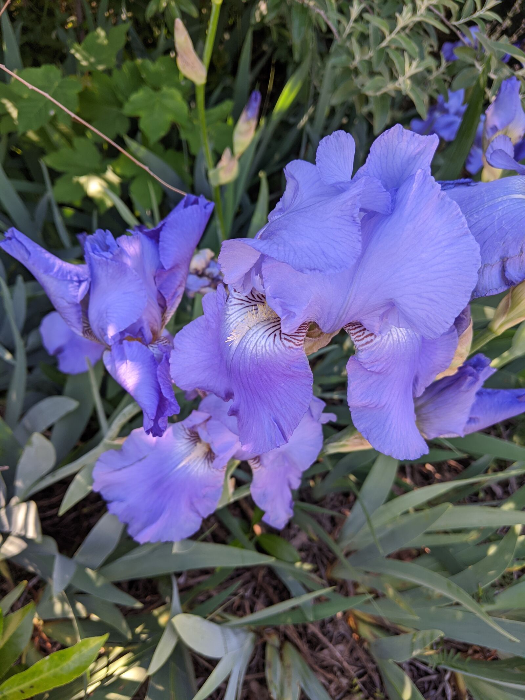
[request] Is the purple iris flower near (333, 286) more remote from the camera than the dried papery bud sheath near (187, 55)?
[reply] No.
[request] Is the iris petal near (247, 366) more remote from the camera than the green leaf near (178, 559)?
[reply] No.
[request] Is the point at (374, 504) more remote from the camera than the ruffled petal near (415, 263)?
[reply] Yes.
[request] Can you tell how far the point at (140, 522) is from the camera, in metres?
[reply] Close to 0.313m.
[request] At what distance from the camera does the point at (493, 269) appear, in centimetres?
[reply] Estimated at 25.1cm.
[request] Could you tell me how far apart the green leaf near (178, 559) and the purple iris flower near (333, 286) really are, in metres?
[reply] Somewhere around 0.194m.
